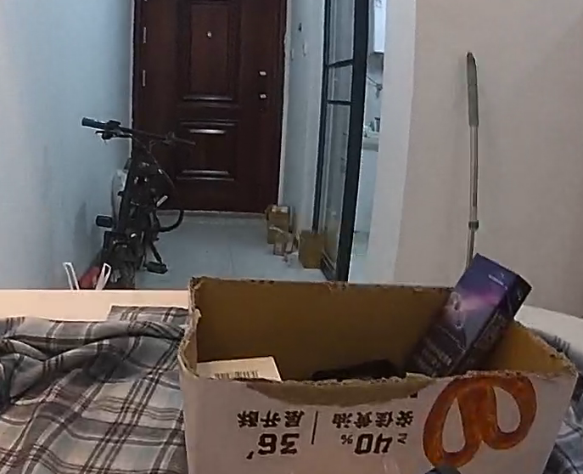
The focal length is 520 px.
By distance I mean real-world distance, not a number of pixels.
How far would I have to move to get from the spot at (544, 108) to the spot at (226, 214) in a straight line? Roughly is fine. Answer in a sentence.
The segment joining the spot at (544, 108) and the spot at (226, 214) has a length of 10 ft.

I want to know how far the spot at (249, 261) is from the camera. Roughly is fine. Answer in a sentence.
The z-distance from the camera to the spot at (249, 261) is 11 ft.

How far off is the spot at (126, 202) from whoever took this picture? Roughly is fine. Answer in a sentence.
From the viewpoint of this photo, the spot at (126, 202) is 7 ft away.

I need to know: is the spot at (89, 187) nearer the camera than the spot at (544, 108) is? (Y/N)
N

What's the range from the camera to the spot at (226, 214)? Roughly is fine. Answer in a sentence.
The spot at (226, 214) has a depth from the camera of 14 ft.

